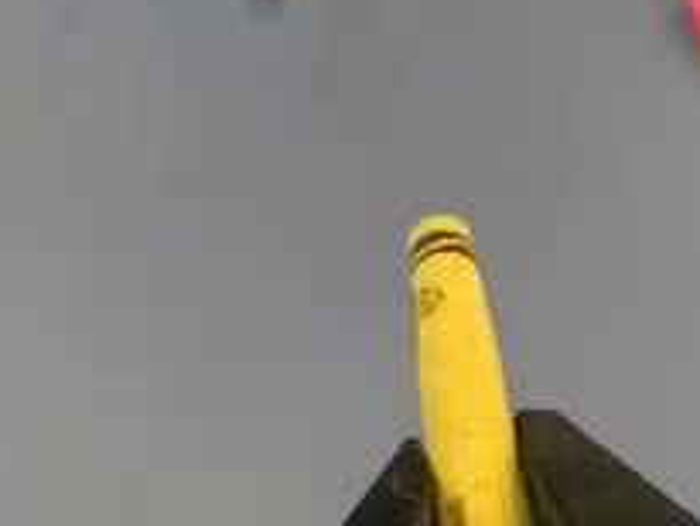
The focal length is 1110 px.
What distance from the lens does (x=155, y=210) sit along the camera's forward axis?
0.230 meters

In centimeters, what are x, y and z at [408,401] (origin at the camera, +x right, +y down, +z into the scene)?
(1.1, 2.7, 21.6)

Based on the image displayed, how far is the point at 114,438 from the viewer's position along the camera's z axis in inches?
8.33

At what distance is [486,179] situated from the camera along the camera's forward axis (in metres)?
0.235

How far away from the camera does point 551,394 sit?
0.218 metres

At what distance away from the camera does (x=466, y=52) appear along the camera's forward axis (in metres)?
0.247

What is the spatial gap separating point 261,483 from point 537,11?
0.122 metres

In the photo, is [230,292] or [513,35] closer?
[230,292]

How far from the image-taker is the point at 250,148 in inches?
9.30

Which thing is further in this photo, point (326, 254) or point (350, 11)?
point (350, 11)

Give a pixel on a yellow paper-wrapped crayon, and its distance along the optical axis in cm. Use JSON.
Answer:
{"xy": [462, 473], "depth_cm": 9.1}

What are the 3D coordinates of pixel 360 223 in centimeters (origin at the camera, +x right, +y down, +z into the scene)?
(0.2, -0.8, 23.0)

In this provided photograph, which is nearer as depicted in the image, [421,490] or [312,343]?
[421,490]

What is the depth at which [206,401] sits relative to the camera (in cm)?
21.5

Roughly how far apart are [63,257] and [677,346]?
126mm

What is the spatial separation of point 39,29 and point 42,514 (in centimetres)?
10.8

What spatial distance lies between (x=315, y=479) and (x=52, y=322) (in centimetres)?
6.1

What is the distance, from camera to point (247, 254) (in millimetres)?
227
